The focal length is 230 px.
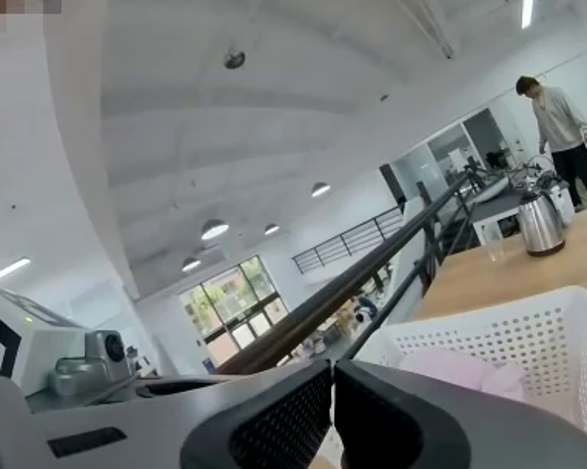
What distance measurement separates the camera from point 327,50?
2.657 meters

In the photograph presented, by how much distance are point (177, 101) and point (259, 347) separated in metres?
2.957

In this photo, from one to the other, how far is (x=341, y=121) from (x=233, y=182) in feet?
8.462

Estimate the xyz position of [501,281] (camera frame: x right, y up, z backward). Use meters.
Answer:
(0.665, -0.151, -0.558)

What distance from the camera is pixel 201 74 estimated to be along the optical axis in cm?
229.8

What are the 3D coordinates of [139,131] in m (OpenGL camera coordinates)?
(-1.900, 1.233, -2.520)

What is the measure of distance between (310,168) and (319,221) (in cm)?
126.8

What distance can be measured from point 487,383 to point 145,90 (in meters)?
3.180

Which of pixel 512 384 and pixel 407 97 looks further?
pixel 407 97

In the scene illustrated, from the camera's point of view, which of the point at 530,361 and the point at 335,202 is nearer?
the point at 530,361

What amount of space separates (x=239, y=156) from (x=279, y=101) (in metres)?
1.227

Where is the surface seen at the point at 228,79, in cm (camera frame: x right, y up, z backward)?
(-82.9, 185.6, -252.8)

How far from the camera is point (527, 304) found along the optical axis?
195mm

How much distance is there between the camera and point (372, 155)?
4.647 m

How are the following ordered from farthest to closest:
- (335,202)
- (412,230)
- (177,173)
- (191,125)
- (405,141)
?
(335,202) → (405,141) → (177,173) → (191,125) → (412,230)

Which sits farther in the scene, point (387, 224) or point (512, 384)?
point (387, 224)

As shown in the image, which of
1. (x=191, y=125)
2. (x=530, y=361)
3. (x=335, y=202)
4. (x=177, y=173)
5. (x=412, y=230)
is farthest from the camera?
(x=335, y=202)

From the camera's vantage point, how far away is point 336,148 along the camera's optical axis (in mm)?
5020

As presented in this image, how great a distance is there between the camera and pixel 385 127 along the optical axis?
14.379 feet

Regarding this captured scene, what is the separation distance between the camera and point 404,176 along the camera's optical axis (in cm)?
479.4

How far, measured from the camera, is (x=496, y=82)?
2781 mm

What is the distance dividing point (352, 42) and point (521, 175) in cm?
278.4

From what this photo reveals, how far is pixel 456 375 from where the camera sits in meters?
0.264
